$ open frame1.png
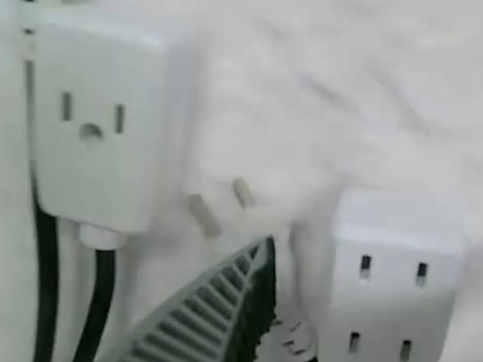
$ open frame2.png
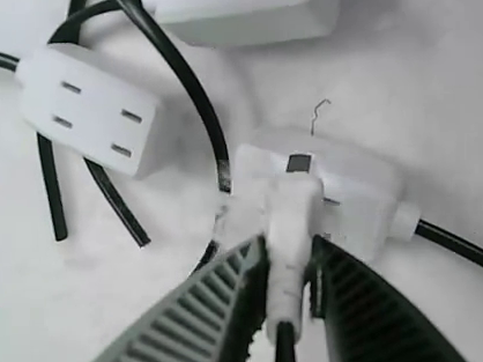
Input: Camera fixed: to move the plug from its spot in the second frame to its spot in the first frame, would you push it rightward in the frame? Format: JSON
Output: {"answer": "yes"}
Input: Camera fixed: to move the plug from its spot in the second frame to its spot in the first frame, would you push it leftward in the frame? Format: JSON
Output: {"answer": "no"}
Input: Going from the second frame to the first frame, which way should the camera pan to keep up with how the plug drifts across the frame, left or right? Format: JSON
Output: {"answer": "right"}
